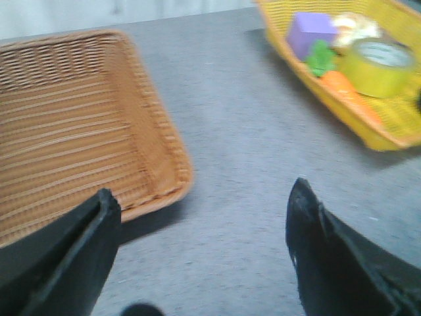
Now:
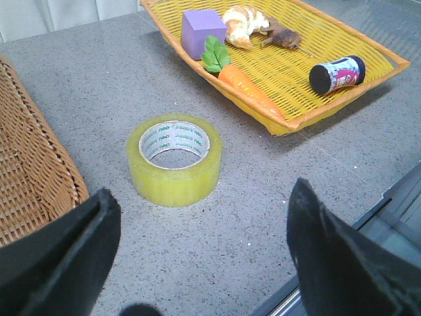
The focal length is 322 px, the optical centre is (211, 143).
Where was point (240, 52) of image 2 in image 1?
[346, 60]
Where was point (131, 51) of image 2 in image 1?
[233, 45]
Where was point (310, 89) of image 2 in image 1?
[417, 110]
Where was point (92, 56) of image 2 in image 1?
[196, 47]
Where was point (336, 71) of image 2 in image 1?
out of view
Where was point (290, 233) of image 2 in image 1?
on the gripper
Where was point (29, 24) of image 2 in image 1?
[145, 9]
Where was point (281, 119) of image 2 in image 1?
[388, 135]
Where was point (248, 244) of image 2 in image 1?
hidden
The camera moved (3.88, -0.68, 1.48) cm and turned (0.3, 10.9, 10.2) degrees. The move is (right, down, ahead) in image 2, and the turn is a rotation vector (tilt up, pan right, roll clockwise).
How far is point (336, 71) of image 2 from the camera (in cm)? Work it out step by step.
In image 1: out of view, so can't triangulate
Estimated depth ≈ 49.5 cm
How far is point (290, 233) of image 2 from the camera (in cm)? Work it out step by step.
In image 1: it moves with the camera, so can't triangulate
Estimated depth ≈ 10.7 cm
